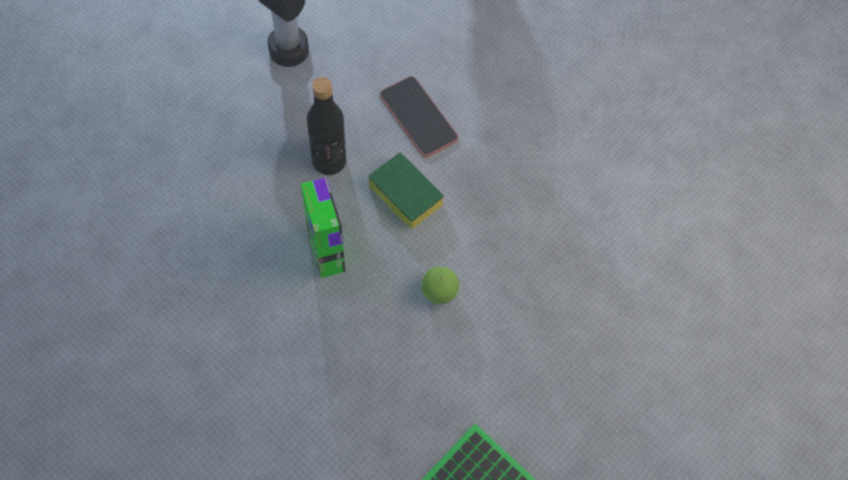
depth to the sponge seen at <405, 190>: 5.2 ft.
the bottle seen at <326, 130> distance from lens: 5.0 ft.
farther object (the phone seen at <418, 116> | the surface at <486, 448>): The phone seen at <418, 116>.
depth at the box seen at <323, 227>: 4.6 ft.
depth of the surface at <285, 56>: 5.6 ft.
distance camera to the surface at <340, 231>: 4.7 ft.
the surface at <433, 277> depth value: 4.9 ft.
